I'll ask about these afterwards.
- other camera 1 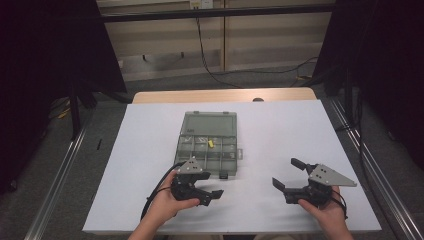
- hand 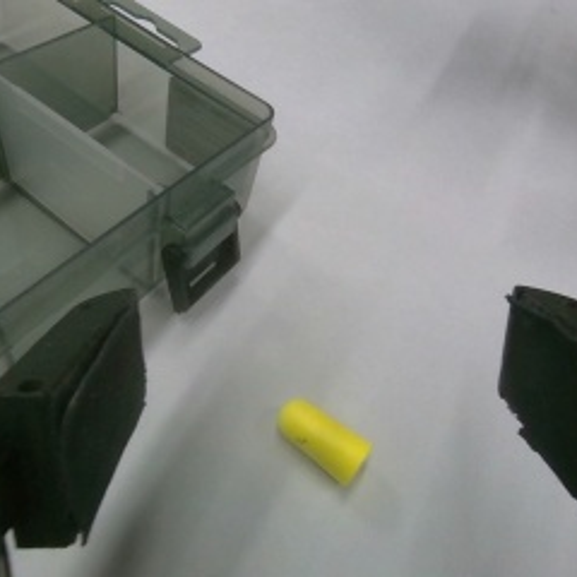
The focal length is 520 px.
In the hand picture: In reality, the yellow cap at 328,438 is 1.2 cm wide.
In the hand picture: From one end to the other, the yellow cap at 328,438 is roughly 2.4 cm.
